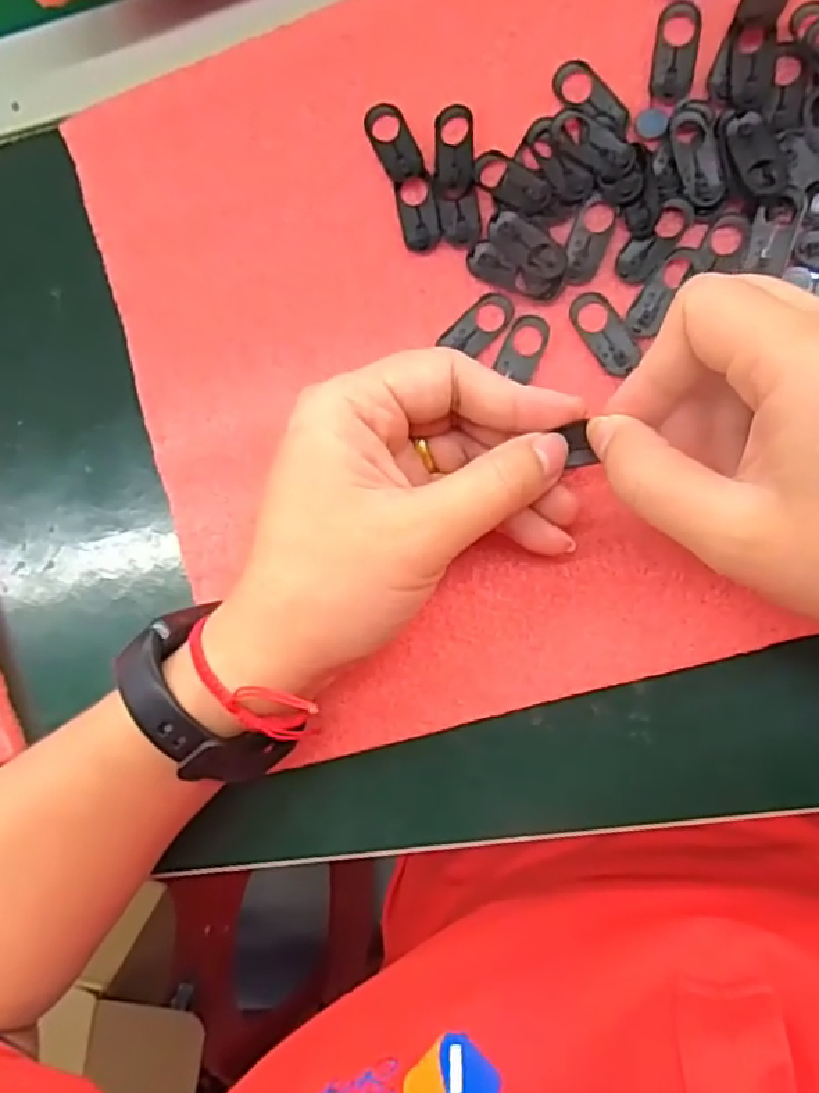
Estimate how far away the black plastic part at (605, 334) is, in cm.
26.7
